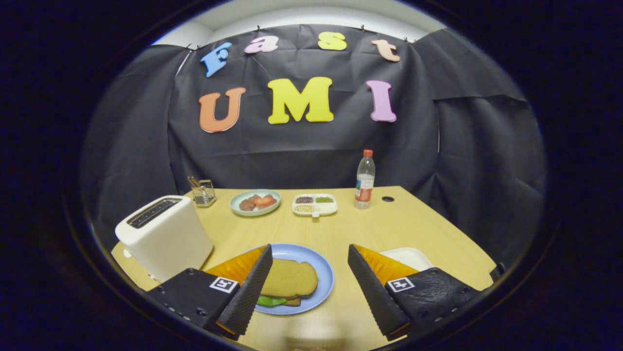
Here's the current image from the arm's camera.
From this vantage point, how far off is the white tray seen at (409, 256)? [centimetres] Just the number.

27.9

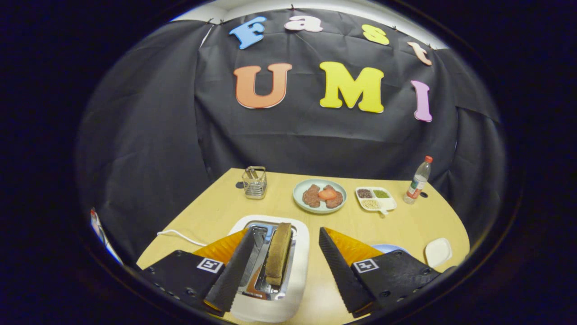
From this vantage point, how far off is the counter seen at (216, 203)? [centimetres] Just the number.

46.1

